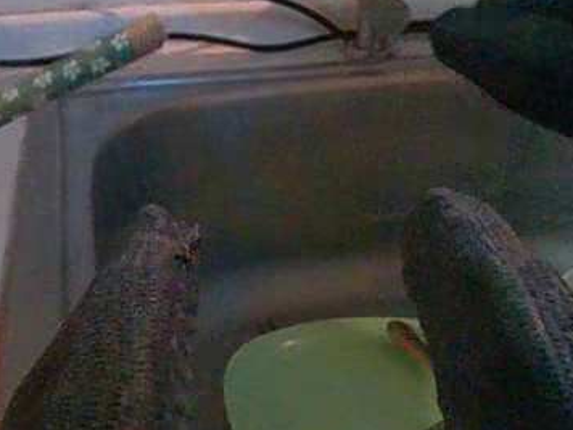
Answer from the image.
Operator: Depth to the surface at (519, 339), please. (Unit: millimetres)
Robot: 70 mm
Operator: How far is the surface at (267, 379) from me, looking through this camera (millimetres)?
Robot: 418 mm
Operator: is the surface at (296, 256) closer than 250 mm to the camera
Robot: no
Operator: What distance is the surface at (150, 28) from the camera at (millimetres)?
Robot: 162 mm
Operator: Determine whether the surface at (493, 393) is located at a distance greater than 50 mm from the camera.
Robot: yes
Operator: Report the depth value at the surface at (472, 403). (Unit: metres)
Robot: 0.078 m
